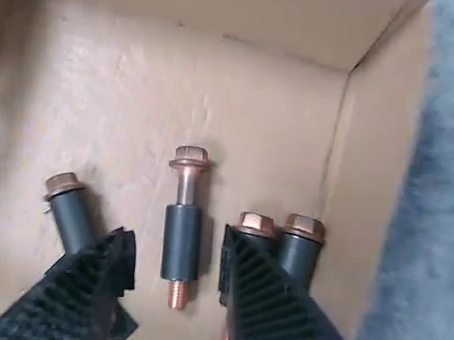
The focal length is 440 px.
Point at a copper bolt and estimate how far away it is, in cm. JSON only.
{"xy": [179, 287], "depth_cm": 19.8}
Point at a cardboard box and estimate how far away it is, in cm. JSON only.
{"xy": [283, 61], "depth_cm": 21.1}
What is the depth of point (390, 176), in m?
0.163
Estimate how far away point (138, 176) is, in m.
0.209
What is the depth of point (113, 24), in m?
0.221
